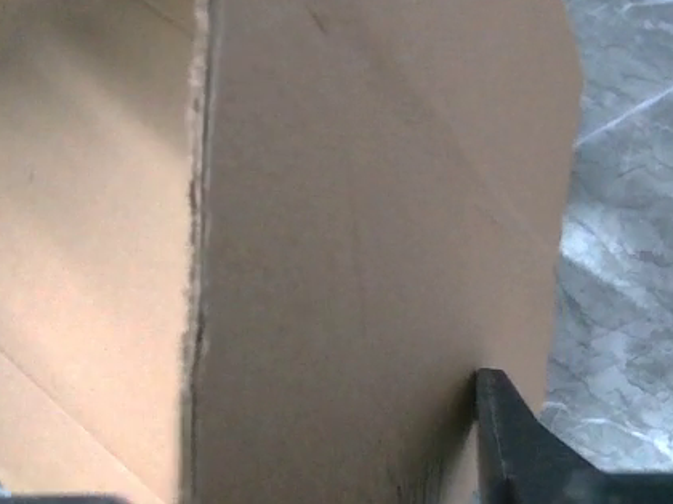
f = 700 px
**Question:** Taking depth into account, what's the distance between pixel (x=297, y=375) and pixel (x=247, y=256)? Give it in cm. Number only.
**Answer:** 1.5

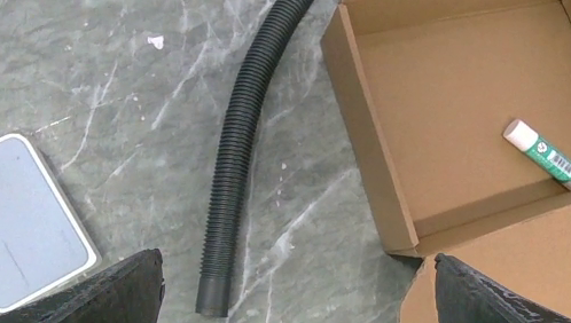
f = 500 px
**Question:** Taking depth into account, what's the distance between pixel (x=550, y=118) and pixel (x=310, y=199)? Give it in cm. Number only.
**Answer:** 23.9

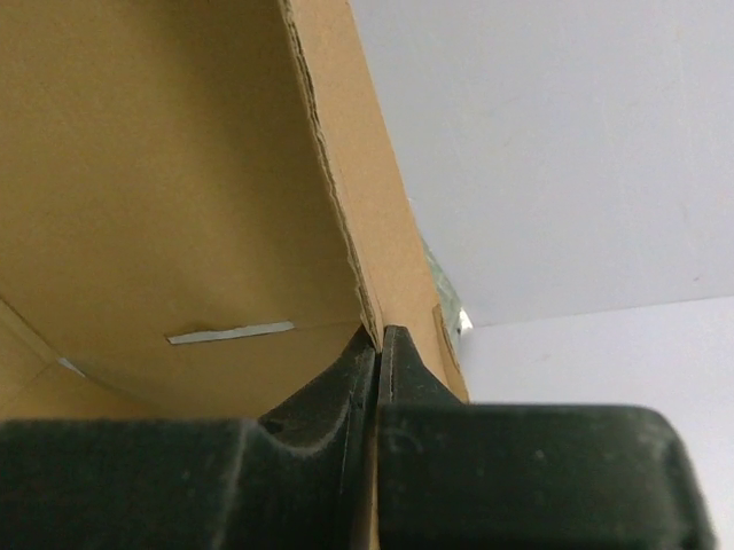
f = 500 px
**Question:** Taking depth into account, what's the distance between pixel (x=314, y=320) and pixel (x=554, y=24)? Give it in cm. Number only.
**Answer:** 34.0

